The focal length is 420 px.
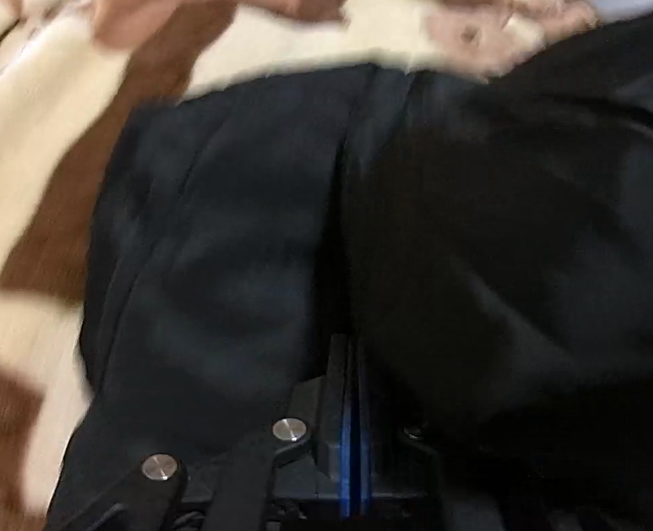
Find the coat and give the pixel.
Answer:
(562, 211)

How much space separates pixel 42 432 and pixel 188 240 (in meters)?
0.12

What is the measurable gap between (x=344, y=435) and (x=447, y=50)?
48.7cm

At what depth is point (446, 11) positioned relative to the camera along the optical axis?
1.651 feet

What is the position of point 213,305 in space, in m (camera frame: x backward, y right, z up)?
(-0.150, -0.042, -0.015)

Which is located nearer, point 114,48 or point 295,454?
point 295,454

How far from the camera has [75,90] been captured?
0.846 feet

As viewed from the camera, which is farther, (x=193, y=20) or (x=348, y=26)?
(x=348, y=26)

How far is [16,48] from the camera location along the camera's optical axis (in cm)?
25.1

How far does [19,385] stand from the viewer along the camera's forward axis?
15.6 centimetres

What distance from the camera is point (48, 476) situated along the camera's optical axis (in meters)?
0.14

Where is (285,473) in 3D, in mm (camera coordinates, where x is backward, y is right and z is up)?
(-72, -8, -40)

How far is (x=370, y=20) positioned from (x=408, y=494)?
1.587 ft

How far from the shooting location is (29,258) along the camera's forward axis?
7.47 inches

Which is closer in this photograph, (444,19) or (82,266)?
(82,266)

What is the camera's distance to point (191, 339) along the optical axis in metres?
0.14

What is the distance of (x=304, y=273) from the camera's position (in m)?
0.16

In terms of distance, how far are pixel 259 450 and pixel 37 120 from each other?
0.936 feet
